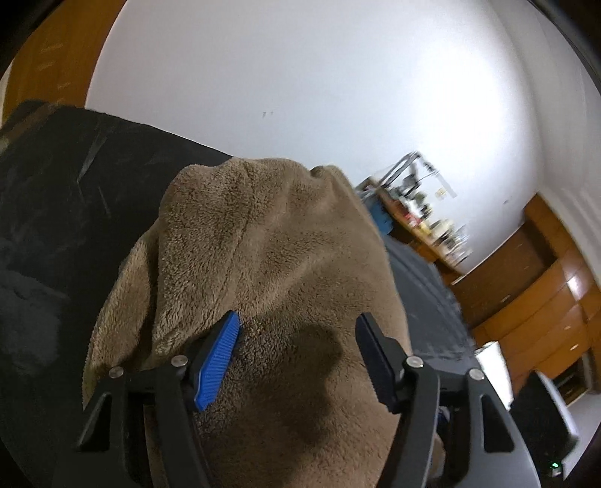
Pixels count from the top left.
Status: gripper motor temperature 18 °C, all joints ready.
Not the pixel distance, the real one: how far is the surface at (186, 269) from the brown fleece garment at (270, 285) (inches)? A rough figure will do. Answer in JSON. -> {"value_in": 2}
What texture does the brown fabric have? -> It looks soft and fuzzy, like fleece or towelling.
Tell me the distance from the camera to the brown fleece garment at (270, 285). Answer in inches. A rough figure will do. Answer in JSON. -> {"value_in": 5}
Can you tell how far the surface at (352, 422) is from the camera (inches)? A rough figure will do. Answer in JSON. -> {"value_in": 3}
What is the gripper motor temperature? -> 18 °C
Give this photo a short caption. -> Gripper over a fuzzy cloth on a table
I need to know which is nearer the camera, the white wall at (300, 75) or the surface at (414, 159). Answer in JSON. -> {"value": "white wall at (300, 75)"}
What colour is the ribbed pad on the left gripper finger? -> Blue
